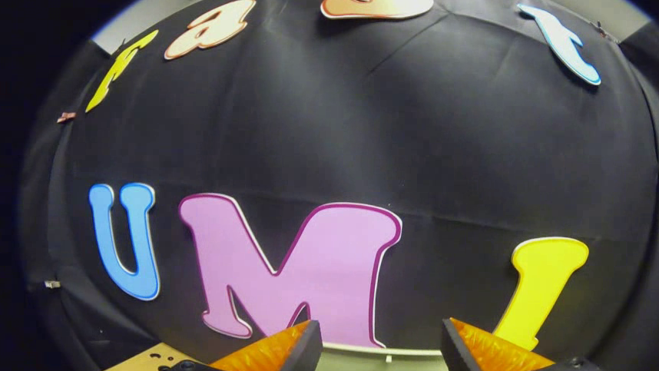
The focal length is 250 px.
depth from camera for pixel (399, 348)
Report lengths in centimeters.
Somewhere near 29.6 cm.

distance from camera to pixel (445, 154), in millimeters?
Somewhere near 279 mm.

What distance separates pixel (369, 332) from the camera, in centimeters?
Around 30.2 cm.

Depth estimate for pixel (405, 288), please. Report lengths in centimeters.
29.2 cm from the camera.

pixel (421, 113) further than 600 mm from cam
no

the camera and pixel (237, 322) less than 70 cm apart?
yes

